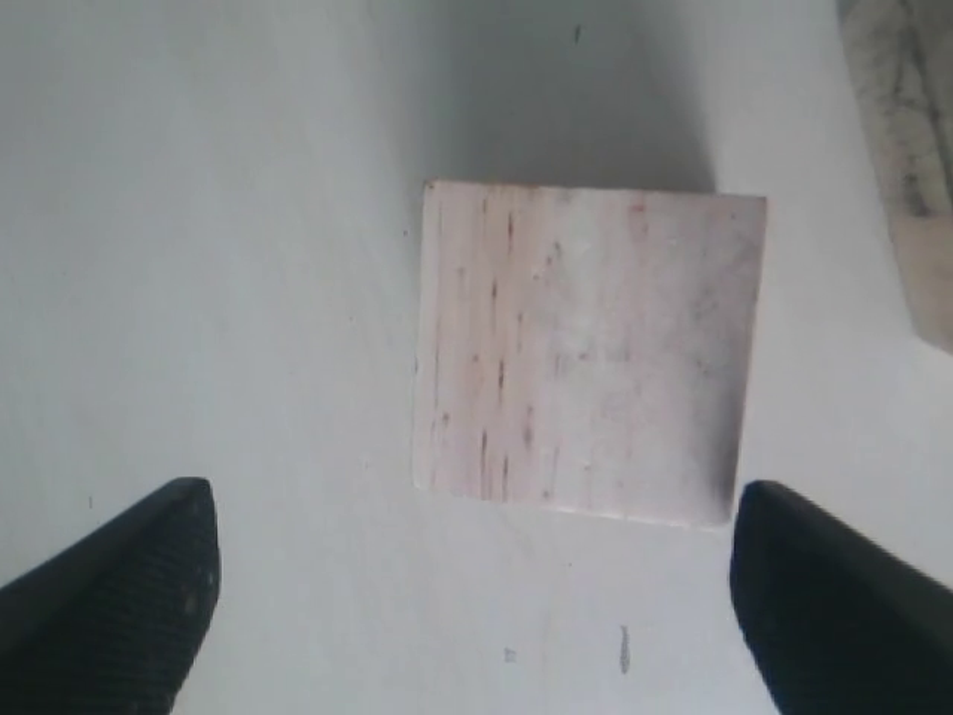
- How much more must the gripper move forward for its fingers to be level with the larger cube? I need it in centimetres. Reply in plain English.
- Roughly 2.1 centimetres.
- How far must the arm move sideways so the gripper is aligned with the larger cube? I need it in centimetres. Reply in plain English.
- 2.1 centimetres to the right or so.
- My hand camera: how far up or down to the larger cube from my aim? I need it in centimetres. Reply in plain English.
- Should be 2.2 centimetres up.
